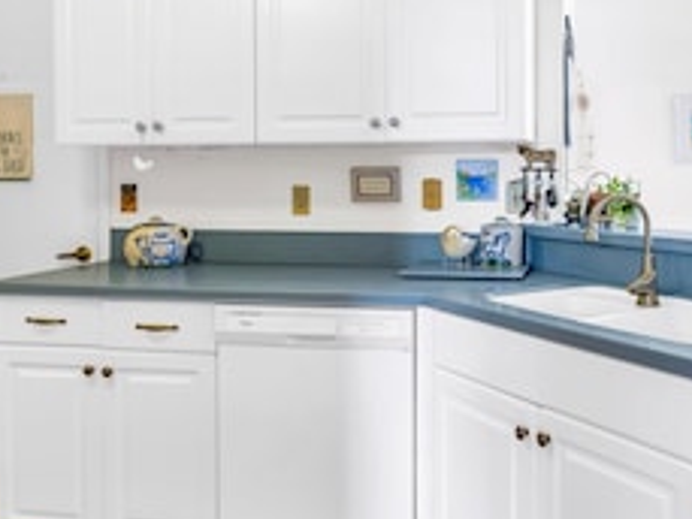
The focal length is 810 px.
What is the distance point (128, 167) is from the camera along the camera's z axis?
11.1ft

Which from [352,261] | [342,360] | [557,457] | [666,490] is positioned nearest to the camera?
[666,490]

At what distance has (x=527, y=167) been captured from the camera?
283 cm

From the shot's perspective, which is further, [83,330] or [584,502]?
[83,330]

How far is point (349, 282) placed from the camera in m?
2.69

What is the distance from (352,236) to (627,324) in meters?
1.38

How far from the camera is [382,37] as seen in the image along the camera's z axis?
2646 millimetres

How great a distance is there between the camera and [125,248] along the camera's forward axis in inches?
128

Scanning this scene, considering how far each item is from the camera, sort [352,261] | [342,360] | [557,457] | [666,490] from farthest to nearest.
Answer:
[352,261] → [342,360] → [557,457] → [666,490]

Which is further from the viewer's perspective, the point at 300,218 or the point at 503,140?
the point at 300,218

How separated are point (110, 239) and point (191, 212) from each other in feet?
1.17

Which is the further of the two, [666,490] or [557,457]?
[557,457]

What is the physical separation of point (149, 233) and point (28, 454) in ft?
2.67

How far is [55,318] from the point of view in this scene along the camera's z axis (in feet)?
9.02

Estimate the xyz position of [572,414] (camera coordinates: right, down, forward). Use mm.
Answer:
(520, 348, 1802)

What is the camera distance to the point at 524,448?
1975mm

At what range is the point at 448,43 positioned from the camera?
8.47 feet

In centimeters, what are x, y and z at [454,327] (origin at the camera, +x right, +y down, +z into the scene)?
(31, 18, 223)

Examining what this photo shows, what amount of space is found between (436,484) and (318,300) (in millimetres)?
620

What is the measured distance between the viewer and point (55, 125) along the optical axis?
315 centimetres

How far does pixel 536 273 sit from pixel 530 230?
16 centimetres

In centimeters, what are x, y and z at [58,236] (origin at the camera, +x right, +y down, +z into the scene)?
(-112, -11, 351)

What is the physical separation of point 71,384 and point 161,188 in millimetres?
918
